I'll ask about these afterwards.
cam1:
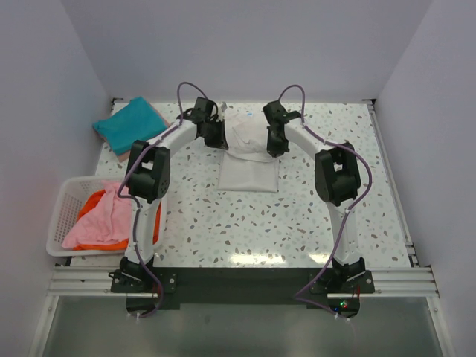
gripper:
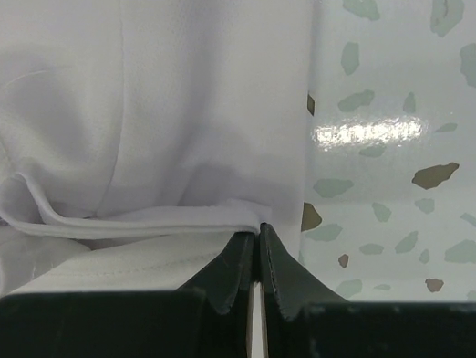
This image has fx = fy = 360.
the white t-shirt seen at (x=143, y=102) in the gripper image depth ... 13.1cm
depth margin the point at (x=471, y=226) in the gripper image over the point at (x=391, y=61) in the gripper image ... 3.0cm
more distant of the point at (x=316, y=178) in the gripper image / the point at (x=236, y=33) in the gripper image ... the point at (x=316, y=178) in the gripper image
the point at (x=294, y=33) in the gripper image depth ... 12.6cm
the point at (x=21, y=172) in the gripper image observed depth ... 14.0cm
